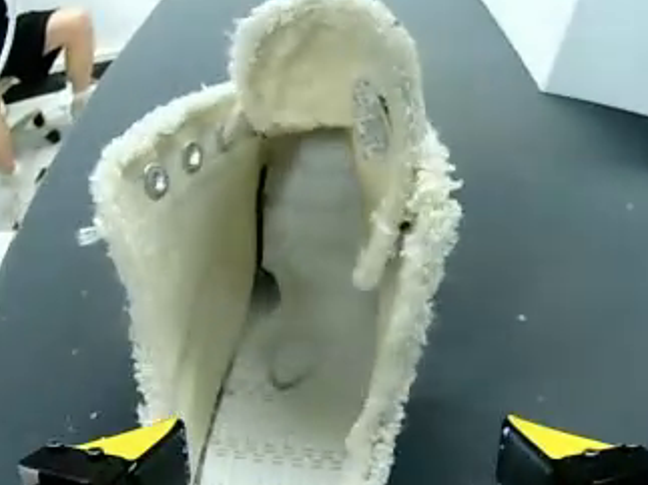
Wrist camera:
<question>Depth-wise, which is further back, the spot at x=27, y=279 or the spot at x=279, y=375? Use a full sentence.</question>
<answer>Depth comparison of the spot at x=27, y=279 and the spot at x=279, y=375: the farther is the spot at x=27, y=279.</answer>
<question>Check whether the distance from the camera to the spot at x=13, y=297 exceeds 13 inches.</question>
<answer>no</answer>
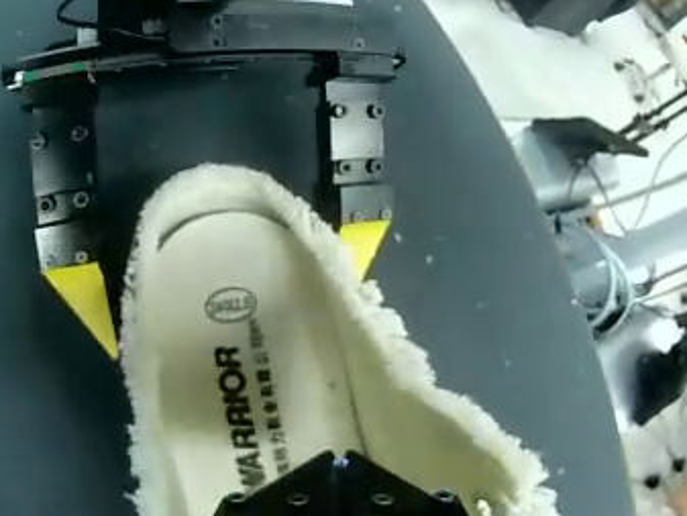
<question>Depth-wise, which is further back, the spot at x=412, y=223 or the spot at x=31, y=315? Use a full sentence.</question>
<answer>Depth comparison of the spot at x=412, y=223 and the spot at x=31, y=315: the farther is the spot at x=412, y=223.</answer>
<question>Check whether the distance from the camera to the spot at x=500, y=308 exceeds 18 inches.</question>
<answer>no</answer>
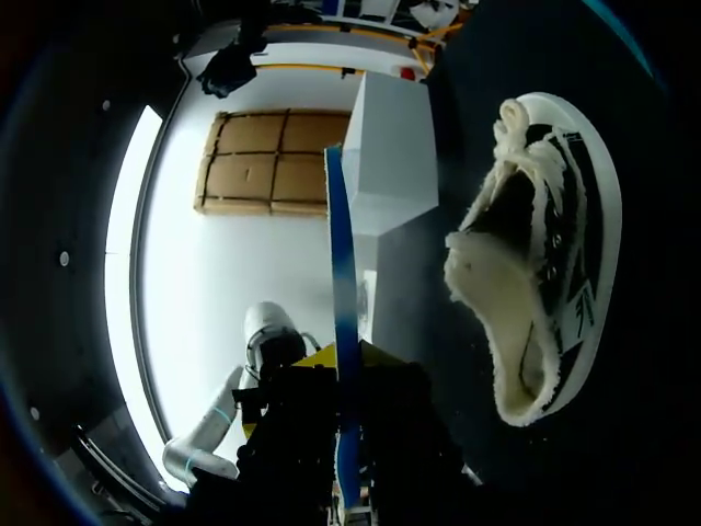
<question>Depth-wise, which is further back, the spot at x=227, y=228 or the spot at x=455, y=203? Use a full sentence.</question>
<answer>Depth comparison of the spot at x=227, y=228 and the spot at x=455, y=203: the farther is the spot at x=227, y=228.</answer>
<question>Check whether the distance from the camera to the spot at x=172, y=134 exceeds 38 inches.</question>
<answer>yes</answer>
